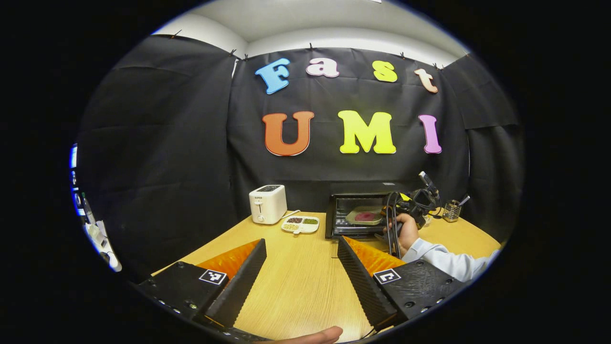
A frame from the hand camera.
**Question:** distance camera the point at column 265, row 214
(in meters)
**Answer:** It's roughly 0.605 meters from the lens.

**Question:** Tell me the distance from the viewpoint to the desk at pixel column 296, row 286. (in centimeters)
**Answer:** The depth is 26.2 centimeters.

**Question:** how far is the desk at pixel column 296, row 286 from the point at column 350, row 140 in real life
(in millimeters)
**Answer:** roughly 790 millimeters

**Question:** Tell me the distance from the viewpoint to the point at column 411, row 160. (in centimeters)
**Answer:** Depth: 72.6 centimeters.

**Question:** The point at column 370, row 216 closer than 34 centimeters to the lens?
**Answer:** No.

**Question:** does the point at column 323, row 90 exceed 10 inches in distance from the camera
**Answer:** Yes.

